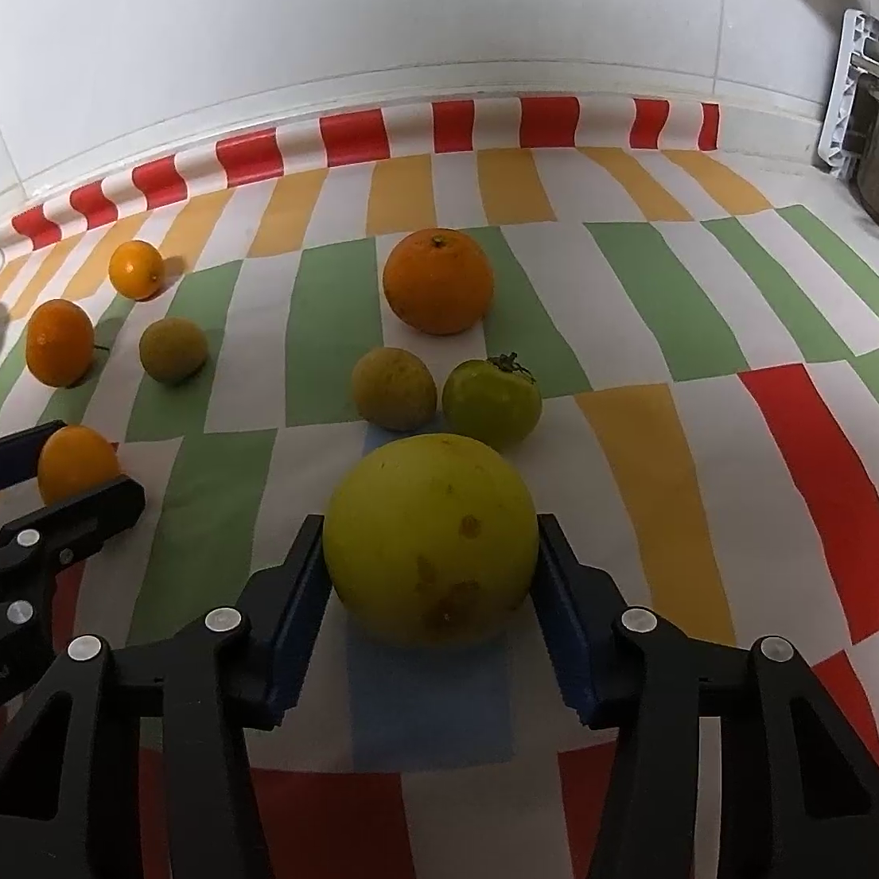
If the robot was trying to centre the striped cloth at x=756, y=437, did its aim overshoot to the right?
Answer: no
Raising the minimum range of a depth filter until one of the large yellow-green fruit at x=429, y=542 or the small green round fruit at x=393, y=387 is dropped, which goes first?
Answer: the large yellow-green fruit
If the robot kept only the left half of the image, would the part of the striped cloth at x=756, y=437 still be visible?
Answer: no
